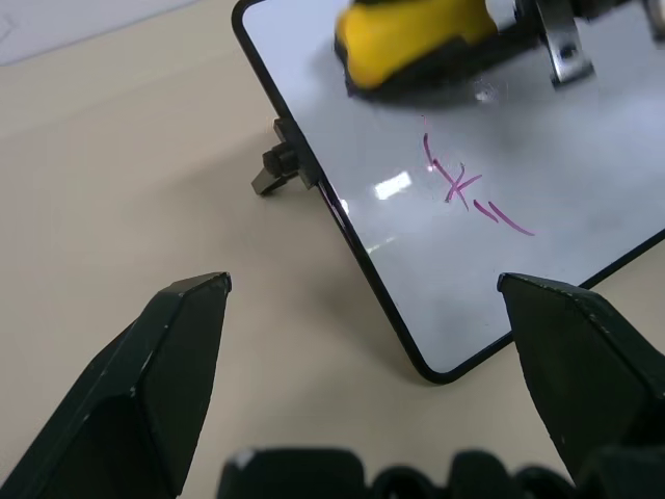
Operator: dist point (535, 230) to the eraser near (417, 36)? (Unit: m)
Robot: 0.104 metres.
Operator: The eraser near (417, 36) further away than point (546, 166)?
Robot: No.
Operator: How far does point (546, 166) sit from point (549, 252)? (Unit: m)
Robot: 0.042 metres.
Operator: Estimate the distance between the camera and point (384, 32). (Unit: m)
Robot: 0.166 metres.
